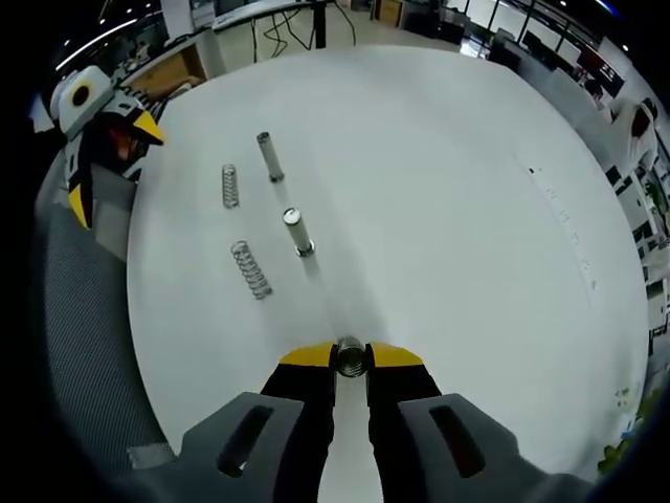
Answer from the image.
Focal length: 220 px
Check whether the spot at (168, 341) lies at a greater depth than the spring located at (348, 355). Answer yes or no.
Yes.
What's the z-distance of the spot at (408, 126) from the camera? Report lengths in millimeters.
That's 253 millimeters.
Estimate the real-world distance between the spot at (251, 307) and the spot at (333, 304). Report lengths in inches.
About 2.7 inches apart.
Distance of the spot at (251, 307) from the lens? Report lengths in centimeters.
It's roughly 16.6 centimeters from the lens.
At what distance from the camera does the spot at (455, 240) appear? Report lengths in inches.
Approximately 7.5 inches.
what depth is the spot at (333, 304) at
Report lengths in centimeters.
Approximately 16.9 centimeters.
